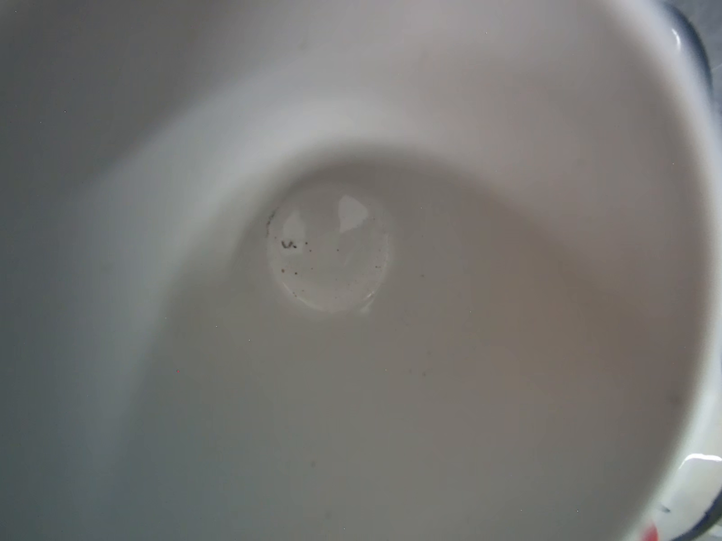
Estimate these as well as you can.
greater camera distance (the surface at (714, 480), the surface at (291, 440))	the surface at (714, 480)
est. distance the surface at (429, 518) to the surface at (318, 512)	1 in
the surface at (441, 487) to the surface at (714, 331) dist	2 in
